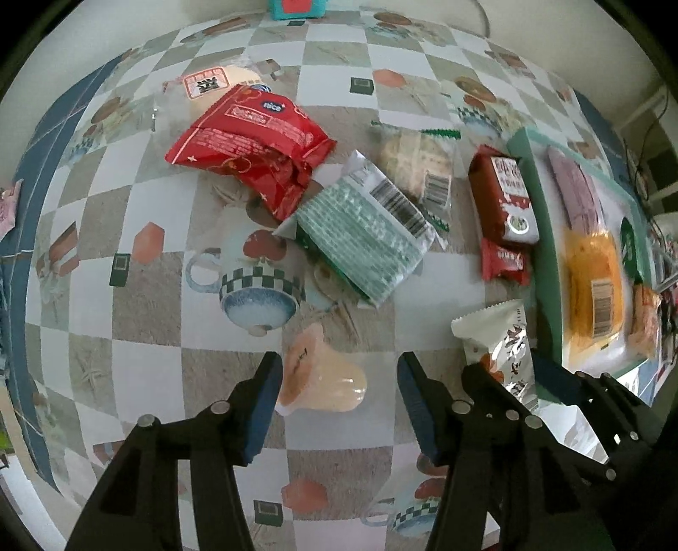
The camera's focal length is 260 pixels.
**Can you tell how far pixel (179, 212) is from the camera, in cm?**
14.9 cm

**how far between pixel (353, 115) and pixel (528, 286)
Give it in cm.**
18.7 cm

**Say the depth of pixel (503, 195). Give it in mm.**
140 mm

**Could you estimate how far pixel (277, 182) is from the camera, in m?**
0.138 m

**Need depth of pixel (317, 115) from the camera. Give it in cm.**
16.5 cm

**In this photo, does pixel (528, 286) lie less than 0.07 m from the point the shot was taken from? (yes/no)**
No

